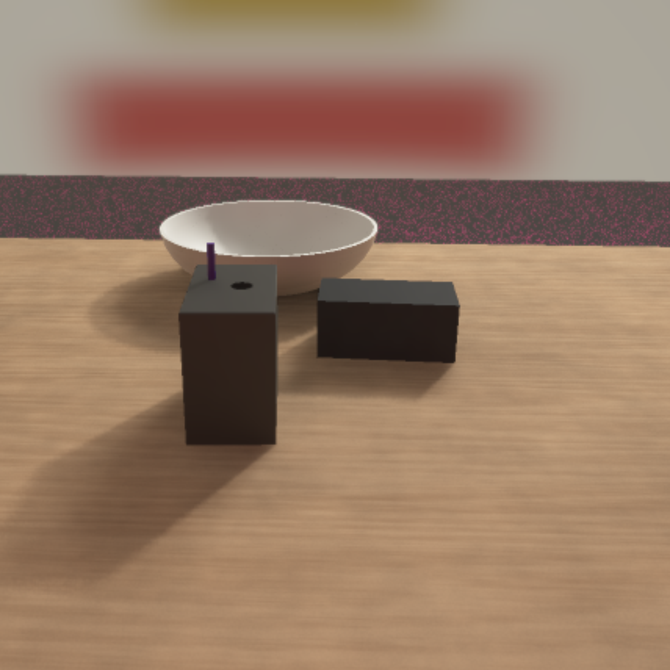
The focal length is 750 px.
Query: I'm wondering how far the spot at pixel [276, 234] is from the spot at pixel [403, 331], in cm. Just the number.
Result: 24.7
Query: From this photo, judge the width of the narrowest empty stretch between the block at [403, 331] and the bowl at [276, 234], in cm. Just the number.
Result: 2.8
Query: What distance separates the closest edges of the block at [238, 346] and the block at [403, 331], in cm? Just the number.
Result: 4.0
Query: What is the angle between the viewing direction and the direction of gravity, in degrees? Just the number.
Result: 67
